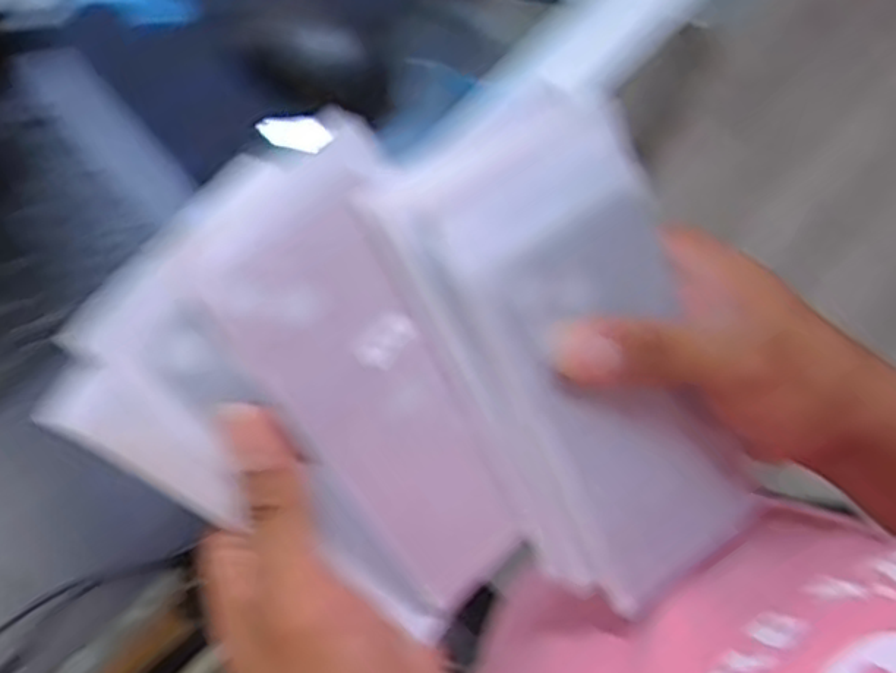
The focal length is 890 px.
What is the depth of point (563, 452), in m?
0.304
